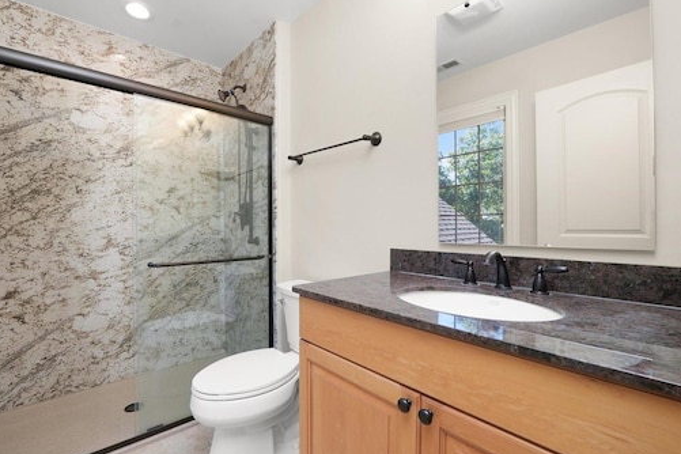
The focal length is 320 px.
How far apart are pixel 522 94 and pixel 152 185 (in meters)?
1.73

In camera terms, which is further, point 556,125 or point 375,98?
point 375,98

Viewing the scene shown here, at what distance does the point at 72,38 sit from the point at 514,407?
9.65 ft

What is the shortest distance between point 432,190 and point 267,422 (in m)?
1.22

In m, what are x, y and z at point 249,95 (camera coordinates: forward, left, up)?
(2.35, 0.70, 0.98)

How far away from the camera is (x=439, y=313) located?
797 mm

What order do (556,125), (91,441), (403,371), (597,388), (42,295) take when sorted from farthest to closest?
1. (42,295)
2. (91,441)
3. (556,125)
4. (403,371)
5. (597,388)

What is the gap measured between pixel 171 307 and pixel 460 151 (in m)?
1.70

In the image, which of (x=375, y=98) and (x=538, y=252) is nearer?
(x=538, y=252)

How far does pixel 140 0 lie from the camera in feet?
5.94

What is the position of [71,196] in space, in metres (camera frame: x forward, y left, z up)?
(1.97, 1.78, 0.20)

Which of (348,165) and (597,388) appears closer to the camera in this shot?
(597,388)

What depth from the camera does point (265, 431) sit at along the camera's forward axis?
144cm

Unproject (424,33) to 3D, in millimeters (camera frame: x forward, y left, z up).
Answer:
(1396, -355, 832)

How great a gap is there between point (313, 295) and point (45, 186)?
6.67 ft

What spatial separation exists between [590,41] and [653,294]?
2.52ft

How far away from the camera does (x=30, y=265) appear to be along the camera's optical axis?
1.84 meters

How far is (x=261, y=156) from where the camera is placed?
211 centimetres

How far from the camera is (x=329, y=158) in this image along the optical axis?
182 cm

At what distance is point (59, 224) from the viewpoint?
193 cm

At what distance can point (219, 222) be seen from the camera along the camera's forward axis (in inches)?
77.0

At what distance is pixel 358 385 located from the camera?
902 millimetres

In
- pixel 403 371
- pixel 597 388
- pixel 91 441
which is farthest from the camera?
pixel 91 441
